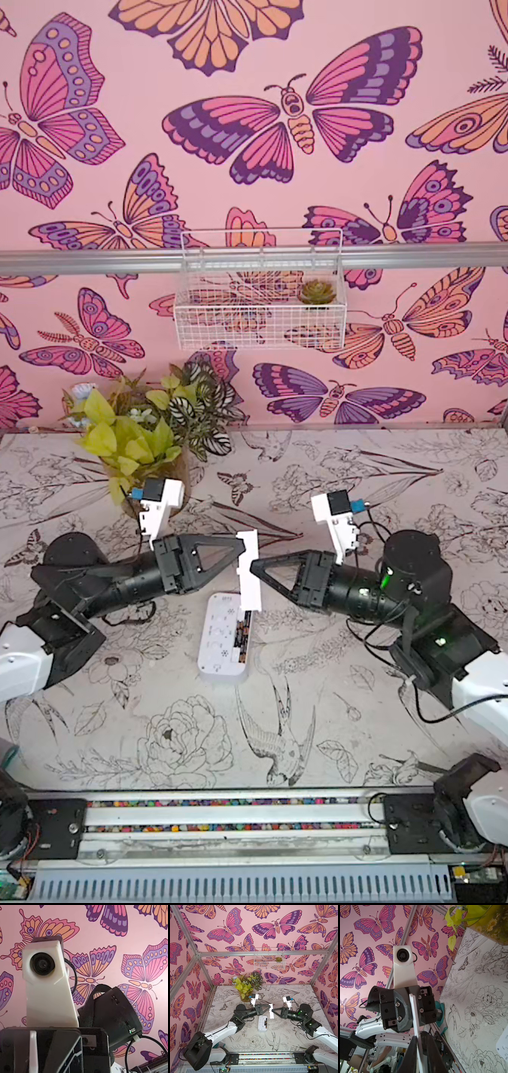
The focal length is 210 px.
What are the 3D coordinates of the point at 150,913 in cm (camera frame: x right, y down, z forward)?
(19.9, -22.6, 71.2)

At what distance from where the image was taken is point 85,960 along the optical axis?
69.6 centimetres

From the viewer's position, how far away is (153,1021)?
0.81 meters

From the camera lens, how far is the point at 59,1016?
0.679 feet

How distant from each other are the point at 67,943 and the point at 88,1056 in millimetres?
511

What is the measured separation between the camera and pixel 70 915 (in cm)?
65.3

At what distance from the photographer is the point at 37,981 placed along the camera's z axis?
0.18 m

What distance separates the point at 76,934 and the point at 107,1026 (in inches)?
18.01

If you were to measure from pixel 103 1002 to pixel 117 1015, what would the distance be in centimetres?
2.3

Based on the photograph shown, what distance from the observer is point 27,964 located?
0.567ft

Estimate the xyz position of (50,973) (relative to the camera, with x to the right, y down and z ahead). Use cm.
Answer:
(-3.0, -1.3, 18.1)

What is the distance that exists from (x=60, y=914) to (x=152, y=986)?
38.3 centimetres

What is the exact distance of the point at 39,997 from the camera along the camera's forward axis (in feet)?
0.65

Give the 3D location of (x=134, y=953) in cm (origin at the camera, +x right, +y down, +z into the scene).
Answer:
(15.2, -11.0, 73.2)

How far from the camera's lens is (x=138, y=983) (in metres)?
0.76

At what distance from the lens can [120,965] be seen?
73.0 cm

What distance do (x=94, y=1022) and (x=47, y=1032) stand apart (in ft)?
0.31
